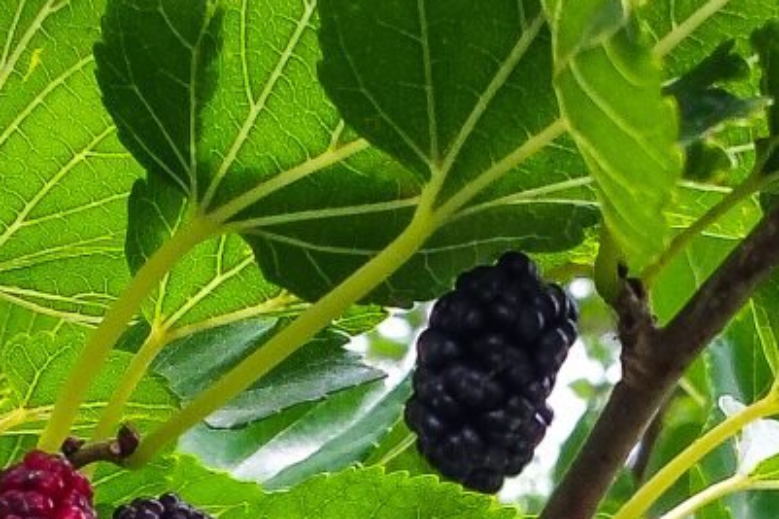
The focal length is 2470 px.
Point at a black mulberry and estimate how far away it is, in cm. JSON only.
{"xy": [490, 372], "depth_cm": 23.0}
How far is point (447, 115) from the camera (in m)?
0.227
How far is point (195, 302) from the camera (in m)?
0.279
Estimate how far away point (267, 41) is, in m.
0.241
